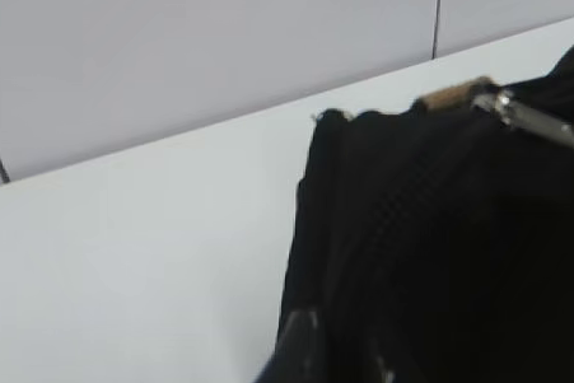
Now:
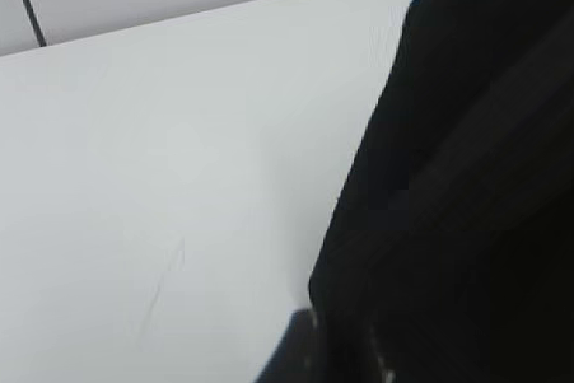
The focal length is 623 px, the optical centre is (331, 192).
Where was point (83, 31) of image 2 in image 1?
[45, 165]
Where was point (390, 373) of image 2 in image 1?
on the gripper
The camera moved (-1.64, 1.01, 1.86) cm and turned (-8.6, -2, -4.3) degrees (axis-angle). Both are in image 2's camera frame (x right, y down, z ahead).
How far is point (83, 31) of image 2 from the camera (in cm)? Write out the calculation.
In image 1: (45, 165)
Lens distortion: small
Corrected for the turn = (45, 165) rotated by (8.6, 2, 4.3) degrees = (72, 50)
Disparity in y = 50 - 31 = 19 px
Pixels from centre = 50 - 192 = -142 px
Depth = (focal length * move down - pixels from centre * move ahead) / disparity = (623 * 1.01 - (-142) * 1.86) / 19 = (629.23 - (-264.12)) / 19 = 893.35 / 19 = 47.0 cm
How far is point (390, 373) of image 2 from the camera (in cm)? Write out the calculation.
In image 1: it moves with the camera, so can't triangulate
Estimated depth ~ 9.4 cm
